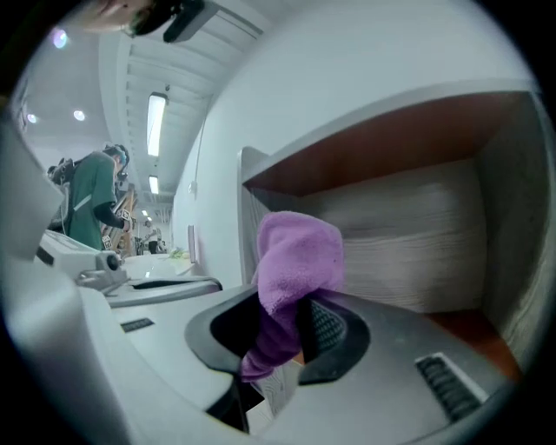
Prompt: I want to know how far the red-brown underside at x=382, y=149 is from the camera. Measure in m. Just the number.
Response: 0.093

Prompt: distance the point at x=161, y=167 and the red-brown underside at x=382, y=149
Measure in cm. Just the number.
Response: 378.8

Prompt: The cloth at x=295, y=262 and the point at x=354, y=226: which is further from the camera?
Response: point at x=354, y=226

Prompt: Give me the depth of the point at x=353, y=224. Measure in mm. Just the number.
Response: 191

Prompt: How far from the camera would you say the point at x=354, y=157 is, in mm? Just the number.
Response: 113

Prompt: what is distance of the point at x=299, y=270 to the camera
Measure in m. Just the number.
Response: 0.081

